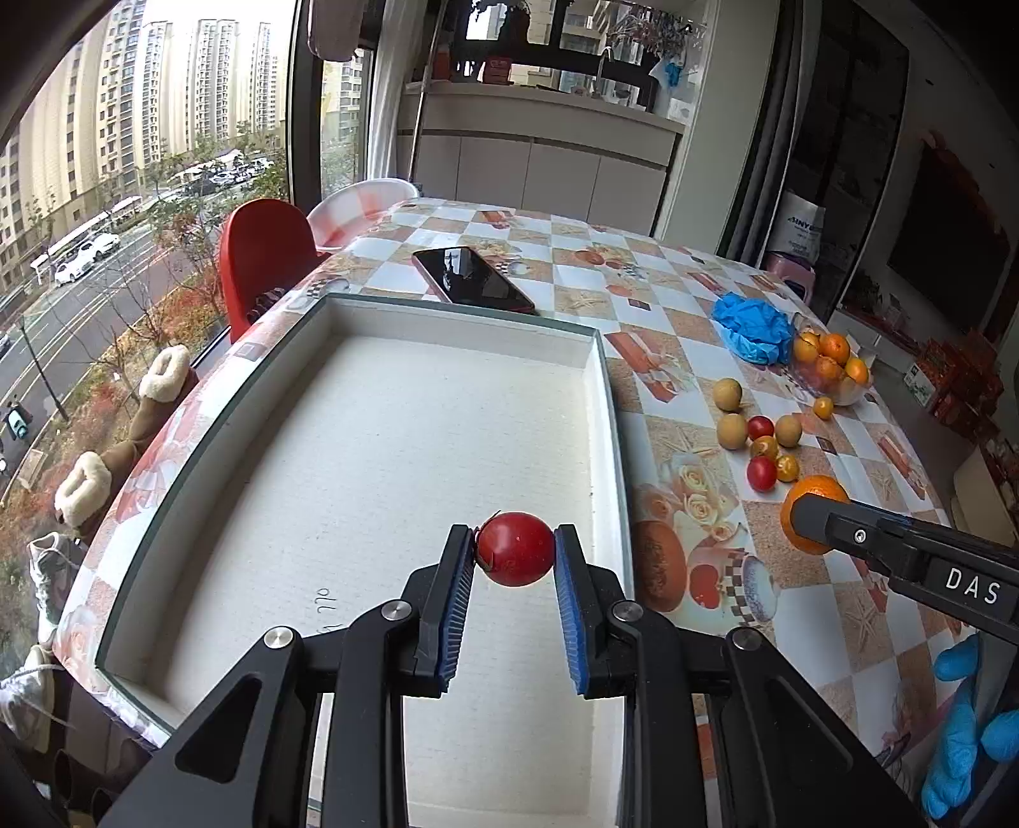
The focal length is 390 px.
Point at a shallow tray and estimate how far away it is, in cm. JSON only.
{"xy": [602, 408], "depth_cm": 21.9}
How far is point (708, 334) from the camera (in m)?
0.382
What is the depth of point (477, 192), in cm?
142.4
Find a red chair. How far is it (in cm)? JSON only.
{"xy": [268, 262], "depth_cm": 73.6}
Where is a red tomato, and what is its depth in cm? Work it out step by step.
Pixel: (516, 548)
Opposite edges: (514, 511), (514, 587)
Span in the image = 587 - 511 = 76 px
True span ~ 2.3 cm
Depth = focal length * true span / span in the image = 390 * 2.3 / 76 = 11.8 cm
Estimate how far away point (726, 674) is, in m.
0.059
